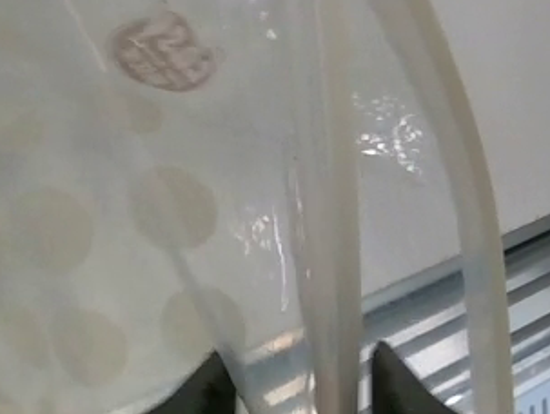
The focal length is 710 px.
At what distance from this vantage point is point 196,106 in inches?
11.93

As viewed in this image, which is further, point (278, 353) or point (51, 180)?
point (278, 353)

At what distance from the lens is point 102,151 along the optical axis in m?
0.288

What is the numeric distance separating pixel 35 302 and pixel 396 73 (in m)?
0.195

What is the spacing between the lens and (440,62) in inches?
14.03

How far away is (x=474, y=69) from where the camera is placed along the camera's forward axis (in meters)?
0.369

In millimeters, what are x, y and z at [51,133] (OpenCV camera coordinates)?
(-85, -28, 278)

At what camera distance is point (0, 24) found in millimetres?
263

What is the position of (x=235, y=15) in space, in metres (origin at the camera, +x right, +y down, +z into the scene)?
(-0.016, -0.078, 0.302)

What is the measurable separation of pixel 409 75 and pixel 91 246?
17.2cm

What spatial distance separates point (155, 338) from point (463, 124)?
19.3 cm

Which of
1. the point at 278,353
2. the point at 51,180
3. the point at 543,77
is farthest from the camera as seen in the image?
the point at 543,77

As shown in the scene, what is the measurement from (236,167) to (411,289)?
0.430 feet

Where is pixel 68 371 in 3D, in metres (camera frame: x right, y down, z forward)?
(-0.087, 0.069, 0.298)

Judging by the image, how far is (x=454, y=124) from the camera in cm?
37.0

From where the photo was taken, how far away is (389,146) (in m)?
0.355

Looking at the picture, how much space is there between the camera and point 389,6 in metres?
0.336

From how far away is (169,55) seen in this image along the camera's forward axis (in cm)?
29.4

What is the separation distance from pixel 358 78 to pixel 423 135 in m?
0.051

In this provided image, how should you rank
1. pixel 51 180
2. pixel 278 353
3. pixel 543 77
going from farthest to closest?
pixel 543 77, pixel 278 353, pixel 51 180

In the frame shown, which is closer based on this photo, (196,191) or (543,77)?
(196,191)

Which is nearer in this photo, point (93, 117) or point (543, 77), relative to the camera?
point (93, 117)

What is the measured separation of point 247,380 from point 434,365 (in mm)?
128
